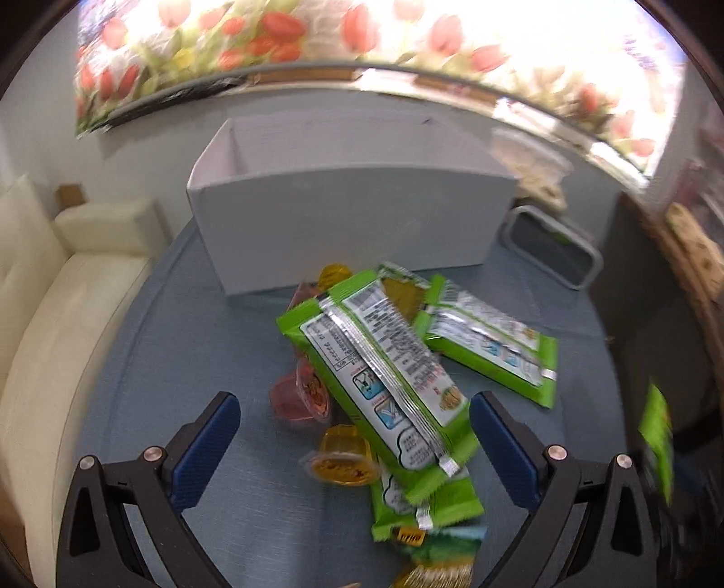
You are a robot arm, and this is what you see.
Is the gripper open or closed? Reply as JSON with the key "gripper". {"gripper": "open"}
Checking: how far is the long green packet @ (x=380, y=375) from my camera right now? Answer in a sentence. The depth is 163 millimeters.
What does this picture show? A two-fingered gripper reaches over a blue-grey surface holding green-and-white packets, small jelly cups and a white box, with a tulip-patterned panel behind.
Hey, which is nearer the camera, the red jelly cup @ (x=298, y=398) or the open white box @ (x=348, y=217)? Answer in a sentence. The red jelly cup is closer.
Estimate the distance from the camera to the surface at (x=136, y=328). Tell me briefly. About 220 millimeters.
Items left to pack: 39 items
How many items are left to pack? There are 39 items left to pack.
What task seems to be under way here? The gripper seems to be picking up snack items to put them in the box.
